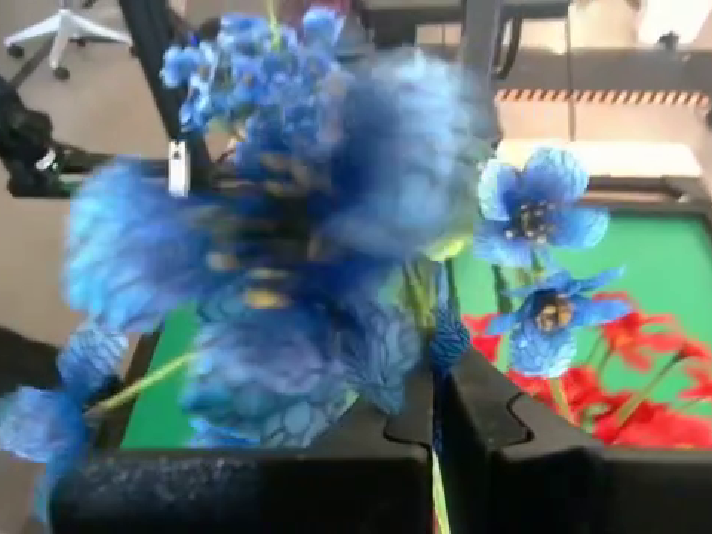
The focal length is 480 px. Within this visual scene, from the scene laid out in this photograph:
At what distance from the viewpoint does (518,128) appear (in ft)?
7.426

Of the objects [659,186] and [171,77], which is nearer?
[171,77]

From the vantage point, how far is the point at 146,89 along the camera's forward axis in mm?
2427

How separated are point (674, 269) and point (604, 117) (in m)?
2.043

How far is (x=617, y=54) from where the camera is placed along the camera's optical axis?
2.718 m

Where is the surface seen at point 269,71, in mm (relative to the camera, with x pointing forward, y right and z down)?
(366, -65, -147)

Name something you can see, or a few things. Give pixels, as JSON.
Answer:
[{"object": "blue spray", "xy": [288, 223]}]

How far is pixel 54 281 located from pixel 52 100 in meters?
1.167

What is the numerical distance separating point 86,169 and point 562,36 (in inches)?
118.18

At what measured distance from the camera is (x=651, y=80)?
2.517 meters

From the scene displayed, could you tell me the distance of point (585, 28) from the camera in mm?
2934

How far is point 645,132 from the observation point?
2245 millimetres

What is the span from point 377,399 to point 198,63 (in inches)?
14.51

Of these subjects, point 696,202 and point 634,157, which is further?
point 634,157

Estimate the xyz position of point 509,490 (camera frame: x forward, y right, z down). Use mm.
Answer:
(54, 18, 26)

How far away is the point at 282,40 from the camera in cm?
37.3

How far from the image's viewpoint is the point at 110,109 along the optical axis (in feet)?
7.627

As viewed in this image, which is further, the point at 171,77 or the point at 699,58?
the point at 699,58
